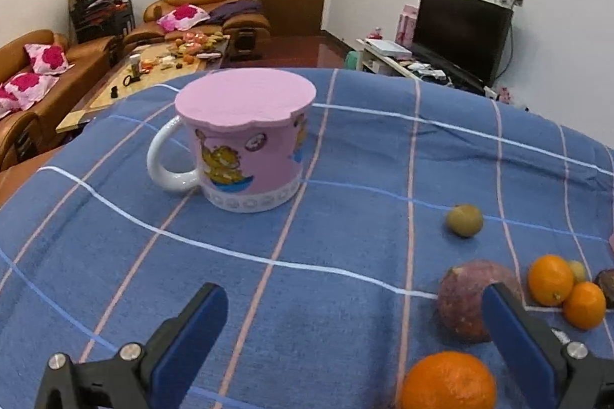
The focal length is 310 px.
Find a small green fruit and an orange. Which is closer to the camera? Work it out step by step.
Small green fruit: pixel (464, 220), depth ≈ 22.3 cm
Orange: pixel (448, 395), depth ≈ 10.9 cm
Comparison: 10.9 < 22.3
Answer: orange
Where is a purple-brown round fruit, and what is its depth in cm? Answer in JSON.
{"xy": [466, 300], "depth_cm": 14.6}
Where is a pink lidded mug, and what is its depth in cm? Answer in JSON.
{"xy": [244, 147], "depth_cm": 18.2}
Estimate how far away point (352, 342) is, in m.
0.15
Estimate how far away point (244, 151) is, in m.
0.18
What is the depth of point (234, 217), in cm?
21.6
